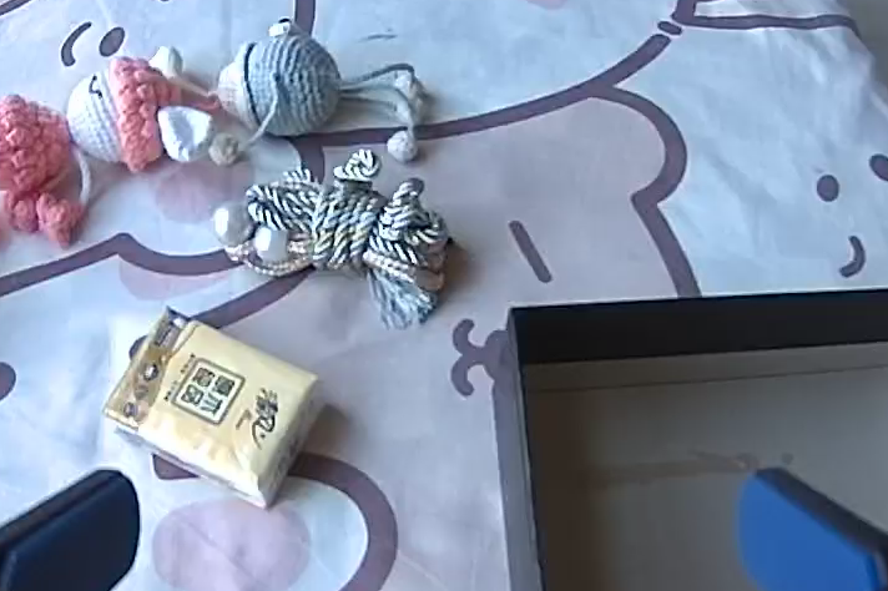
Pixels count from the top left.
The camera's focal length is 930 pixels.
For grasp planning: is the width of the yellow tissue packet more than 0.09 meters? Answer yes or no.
No.
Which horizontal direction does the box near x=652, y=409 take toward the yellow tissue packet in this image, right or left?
left
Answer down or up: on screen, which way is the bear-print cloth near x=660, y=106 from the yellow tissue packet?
up
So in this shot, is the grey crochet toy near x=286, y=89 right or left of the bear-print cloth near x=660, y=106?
left
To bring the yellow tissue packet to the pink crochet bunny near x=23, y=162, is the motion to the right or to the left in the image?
left
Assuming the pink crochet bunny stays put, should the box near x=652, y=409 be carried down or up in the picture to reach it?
up
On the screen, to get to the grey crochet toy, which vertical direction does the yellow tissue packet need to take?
up
